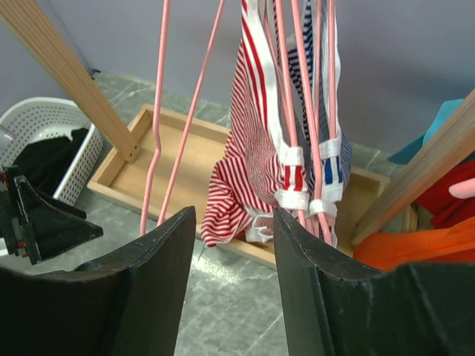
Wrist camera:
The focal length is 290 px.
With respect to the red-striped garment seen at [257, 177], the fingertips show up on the left side of the frame.
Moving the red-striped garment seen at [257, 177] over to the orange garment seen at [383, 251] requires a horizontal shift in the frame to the right.
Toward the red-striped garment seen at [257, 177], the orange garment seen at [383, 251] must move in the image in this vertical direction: up.
